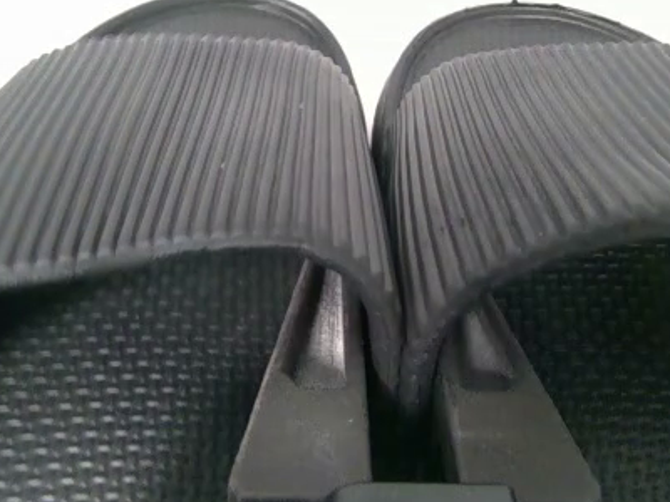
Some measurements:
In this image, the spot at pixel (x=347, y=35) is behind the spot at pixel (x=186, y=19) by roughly 3.3 in.
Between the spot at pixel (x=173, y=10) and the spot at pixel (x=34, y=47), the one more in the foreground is the spot at pixel (x=173, y=10).
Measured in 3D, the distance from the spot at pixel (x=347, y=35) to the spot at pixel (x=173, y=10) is 4.0 in.
